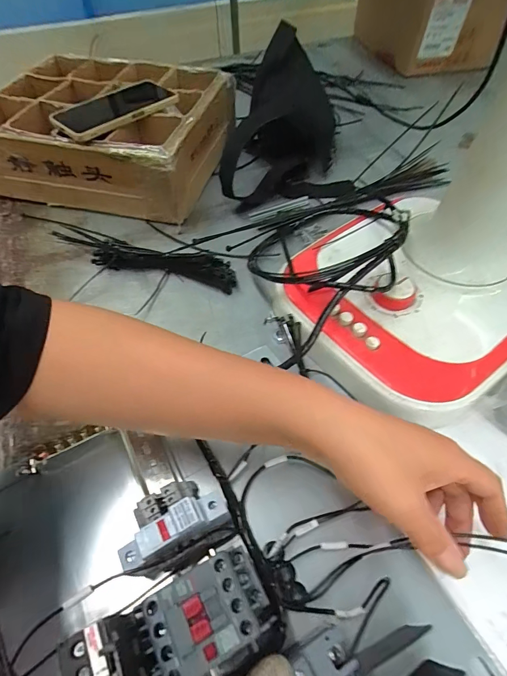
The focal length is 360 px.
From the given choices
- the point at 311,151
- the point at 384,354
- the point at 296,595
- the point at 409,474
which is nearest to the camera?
the point at 409,474

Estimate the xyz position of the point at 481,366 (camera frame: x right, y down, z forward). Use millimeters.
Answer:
(215, 26, 343)

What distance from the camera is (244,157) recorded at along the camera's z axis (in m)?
0.64

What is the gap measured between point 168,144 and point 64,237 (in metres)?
0.19

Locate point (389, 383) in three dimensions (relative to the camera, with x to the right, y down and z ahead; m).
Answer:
(0.127, 0.043, 0.339)

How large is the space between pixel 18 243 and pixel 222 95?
0.39m

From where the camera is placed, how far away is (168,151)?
45.5 centimetres

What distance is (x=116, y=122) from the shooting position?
1.567 ft

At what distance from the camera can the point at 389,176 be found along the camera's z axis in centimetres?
56.9

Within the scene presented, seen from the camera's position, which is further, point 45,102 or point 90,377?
point 45,102

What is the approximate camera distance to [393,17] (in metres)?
0.77

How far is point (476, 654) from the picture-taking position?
246 mm

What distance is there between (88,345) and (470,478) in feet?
0.85

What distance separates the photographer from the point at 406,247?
16.20 inches

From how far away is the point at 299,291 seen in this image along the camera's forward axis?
0.40 meters

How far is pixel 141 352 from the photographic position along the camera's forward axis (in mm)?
236

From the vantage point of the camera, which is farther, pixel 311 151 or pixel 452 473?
pixel 311 151

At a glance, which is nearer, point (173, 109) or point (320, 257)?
point (320, 257)

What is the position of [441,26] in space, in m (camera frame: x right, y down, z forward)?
(0.403, -0.667, 0.780)

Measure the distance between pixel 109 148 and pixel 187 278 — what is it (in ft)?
0.63

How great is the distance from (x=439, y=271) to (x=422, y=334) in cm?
8.9

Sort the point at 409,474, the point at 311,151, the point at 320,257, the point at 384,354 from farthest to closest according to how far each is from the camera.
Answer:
the point at 311,151 → the point at 320,257 → the point at 384,354 → the point at 409,474

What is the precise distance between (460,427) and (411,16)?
2.825 feet
